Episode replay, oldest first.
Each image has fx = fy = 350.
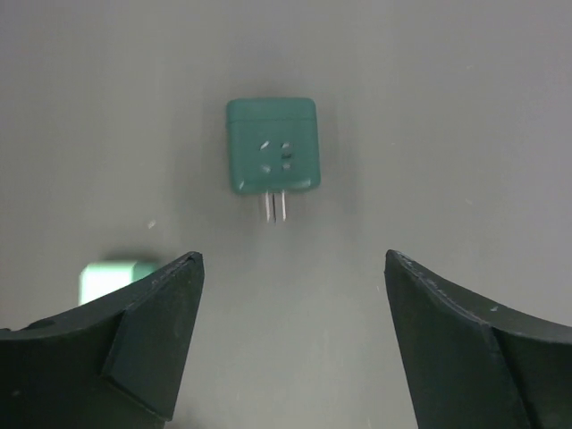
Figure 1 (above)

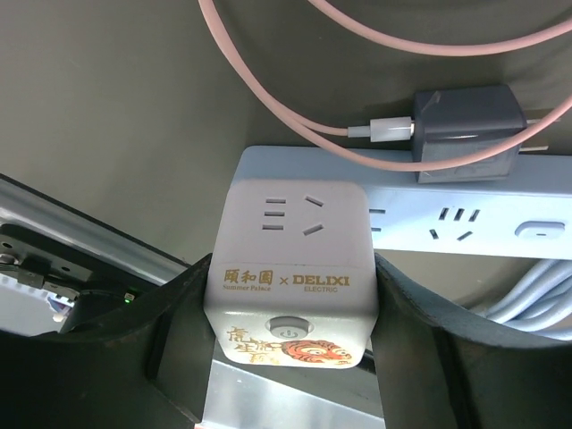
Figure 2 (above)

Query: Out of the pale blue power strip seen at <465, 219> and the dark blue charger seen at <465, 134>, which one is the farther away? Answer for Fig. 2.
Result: The pale blue power strip.
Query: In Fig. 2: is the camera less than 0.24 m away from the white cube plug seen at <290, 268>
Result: Yes.
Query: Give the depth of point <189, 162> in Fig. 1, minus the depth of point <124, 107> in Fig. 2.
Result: 0.101 m.
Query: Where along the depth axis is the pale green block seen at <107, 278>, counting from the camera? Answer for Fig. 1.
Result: 0.226 m.
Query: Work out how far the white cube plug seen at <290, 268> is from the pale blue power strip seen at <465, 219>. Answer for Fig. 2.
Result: 0.087 m.
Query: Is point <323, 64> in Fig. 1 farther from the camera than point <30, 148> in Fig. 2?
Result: Yes.
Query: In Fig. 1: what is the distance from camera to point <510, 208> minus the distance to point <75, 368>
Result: 0.228 m.
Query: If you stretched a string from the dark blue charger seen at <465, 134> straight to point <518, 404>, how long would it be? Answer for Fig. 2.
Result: 0.093 m.
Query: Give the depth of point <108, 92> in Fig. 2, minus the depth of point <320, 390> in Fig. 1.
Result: -0.119 m.
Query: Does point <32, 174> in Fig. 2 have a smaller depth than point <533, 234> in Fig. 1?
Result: Yes.
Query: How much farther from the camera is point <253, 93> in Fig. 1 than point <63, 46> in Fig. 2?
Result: 0.127 m.
